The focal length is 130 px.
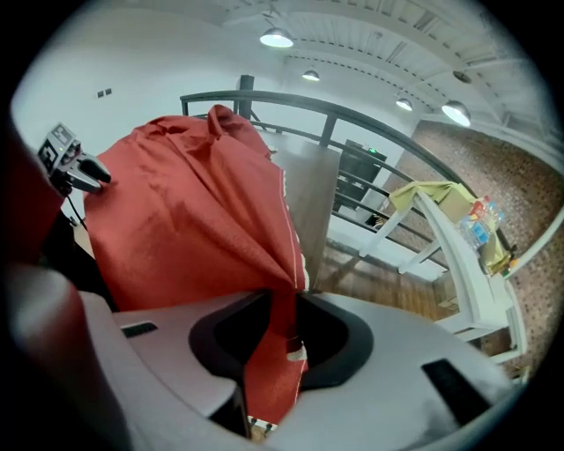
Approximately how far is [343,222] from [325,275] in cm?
53.8

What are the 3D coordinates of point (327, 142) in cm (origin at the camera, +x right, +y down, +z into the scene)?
(29.6, -53.0, 78.4)

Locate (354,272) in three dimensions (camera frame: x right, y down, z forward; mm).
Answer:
(604, 426, 1000)

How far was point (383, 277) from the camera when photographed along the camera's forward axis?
98.6 cm

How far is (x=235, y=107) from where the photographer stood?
1.527m

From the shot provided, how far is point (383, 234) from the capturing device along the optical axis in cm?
96.8

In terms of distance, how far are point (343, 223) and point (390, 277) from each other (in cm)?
70.0

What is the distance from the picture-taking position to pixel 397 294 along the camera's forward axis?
0.879m

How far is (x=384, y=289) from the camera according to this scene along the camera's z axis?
913 mm

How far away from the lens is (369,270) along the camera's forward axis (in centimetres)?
101.9

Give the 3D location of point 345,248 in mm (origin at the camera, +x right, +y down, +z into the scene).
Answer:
(578, 247, 1142)

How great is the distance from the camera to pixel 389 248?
3.605 feet

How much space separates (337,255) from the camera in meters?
1.094

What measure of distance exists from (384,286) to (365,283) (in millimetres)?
214

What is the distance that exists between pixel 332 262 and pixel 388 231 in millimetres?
538

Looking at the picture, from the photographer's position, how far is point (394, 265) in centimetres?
106.3
